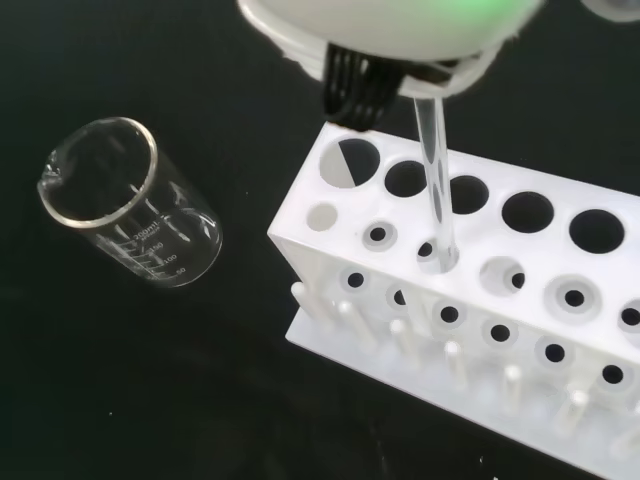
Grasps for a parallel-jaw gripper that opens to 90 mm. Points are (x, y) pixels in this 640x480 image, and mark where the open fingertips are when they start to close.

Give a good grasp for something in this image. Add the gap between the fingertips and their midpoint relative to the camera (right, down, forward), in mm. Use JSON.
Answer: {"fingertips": [[64, 249], [180, 142]], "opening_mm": 90, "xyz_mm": [-115, -27, 356]}

